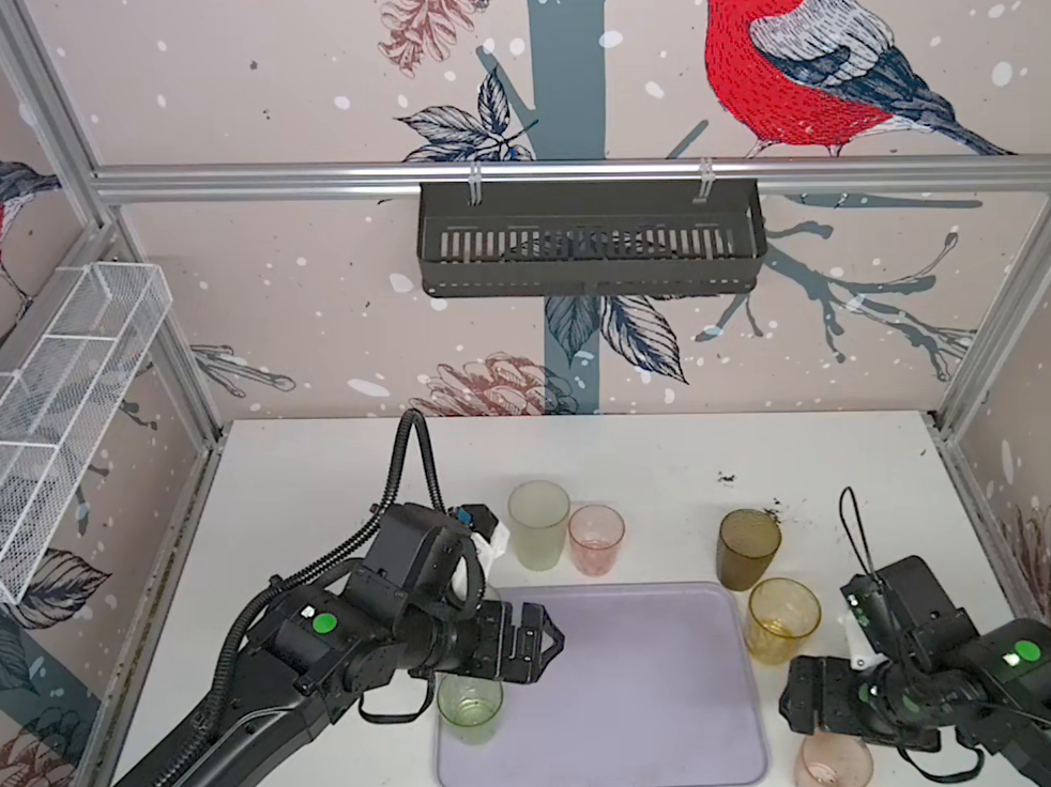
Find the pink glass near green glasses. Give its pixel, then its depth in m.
(595, 531), 1.057 m
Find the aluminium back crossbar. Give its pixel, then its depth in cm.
(436, 179), 93.8 cm
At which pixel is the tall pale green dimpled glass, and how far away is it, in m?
(537, 510), 0.986 m
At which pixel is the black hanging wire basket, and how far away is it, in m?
(476, 240), 0.952 m
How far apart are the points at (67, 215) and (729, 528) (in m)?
0.894
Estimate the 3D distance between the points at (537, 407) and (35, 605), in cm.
72.9
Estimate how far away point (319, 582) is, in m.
0.567
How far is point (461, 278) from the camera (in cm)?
92.3
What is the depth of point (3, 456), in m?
0.764
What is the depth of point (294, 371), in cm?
120.0
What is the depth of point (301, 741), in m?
0.486
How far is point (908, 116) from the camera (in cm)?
91.6
